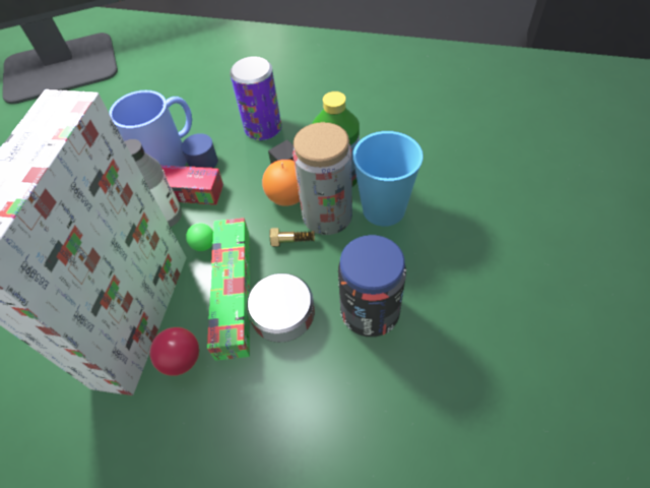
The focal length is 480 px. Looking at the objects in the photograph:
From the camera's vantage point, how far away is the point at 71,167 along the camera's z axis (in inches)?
16.74

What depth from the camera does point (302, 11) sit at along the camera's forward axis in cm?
258.0

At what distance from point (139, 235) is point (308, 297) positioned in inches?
8.40

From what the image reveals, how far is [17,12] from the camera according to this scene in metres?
0.870

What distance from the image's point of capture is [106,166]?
475 millimetres

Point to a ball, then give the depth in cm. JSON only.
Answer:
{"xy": [175, 351], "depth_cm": 54.5}

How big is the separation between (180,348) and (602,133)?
2.392 feet

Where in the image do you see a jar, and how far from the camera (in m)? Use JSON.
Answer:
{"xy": [324, 177], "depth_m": 0.588}

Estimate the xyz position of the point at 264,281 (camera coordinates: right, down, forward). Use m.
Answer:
(-0.078, 0.048, 0.613)

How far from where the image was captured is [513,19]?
2419 mm

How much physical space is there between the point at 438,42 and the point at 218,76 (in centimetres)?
44.2

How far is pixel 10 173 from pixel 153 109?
1.309 ft

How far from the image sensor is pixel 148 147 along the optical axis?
72.2cm

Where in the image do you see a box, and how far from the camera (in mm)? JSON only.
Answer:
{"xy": [82, 244], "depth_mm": 451}

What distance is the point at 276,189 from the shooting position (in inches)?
26.95

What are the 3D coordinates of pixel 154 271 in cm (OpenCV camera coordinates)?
(-21.3, 3.5, 59.5)

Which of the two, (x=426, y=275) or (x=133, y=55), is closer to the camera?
(x=426, y=275)

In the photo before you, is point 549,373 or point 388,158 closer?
point 549,373

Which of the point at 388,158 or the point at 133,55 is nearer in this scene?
the point at 388,158

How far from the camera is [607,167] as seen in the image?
73.8cm
